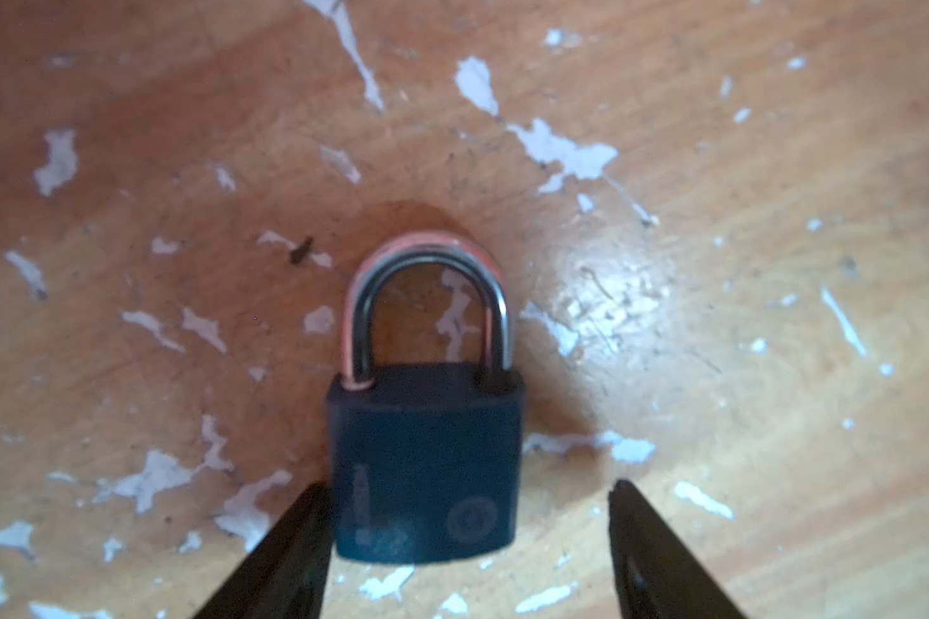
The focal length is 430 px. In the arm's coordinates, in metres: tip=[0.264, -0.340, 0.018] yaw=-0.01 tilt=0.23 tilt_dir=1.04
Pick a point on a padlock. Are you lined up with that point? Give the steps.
Padlock: pixel (425, 423)
Where the gripper would land: (464, 507)
Offset right in the picture ≈ -0.008 m
Offset up in the picture ≈ 0.026 m
Picture right, in the arm's axes = (cos(yaw), sin(yaw)) = (cos(-0.01), sin(-0.01)) = (1.000, -0.010)
Picture up, in the arm's axes = (-sin(yaw), cos(yaw)) = (0.010, 1.000)
Move = offset right × picture right + offset up × picture up = -0.008 × (1.000, -0.010) + 0.026 × (0.010, 1.000) = (-0.008, 0.026) m
Goal = tip + move = (0.264, -0.340) + (-0.008, 0.026) = (0.256, -0.314) m
Distance to move = √((-0.008)² + 0.026²) = 0.027 m
Lined up (within 0.02 m)? 0.027 ≥ 0.02, so no
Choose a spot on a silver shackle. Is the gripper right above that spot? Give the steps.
Silver shackle: pixel (442, 248)
Where the gripper would land: (464, 507)
Offset right in the picture ≈ -0.005 m
Offset up in the picture ≈ 0.055 m
Picture right, in the arm's axes = (cos(yaw), sin(yaw)) = (cos(-0.01), sin(-0.01)) = (1.000, -0.010)
Picture up, in the arm's axes = (-sin(yaw), cos(yaw)) = (0.010, 1.000)
Move = offset right × picture right + offset up × picture up = -0.005 × (1.000, -0.010) + 0.055 × (0.010, 1.000) = (-0.004, 0.055) m
Goal = tip + move = (0.264, -0.340) + (-0.004, 0.055) = (0.260, -0.285) m
Distance to move = √((-0.004)² + 0.055²) = 0.055 m
Lined up (within 0.02 m)? 0.055 ≥ 0.02, so no
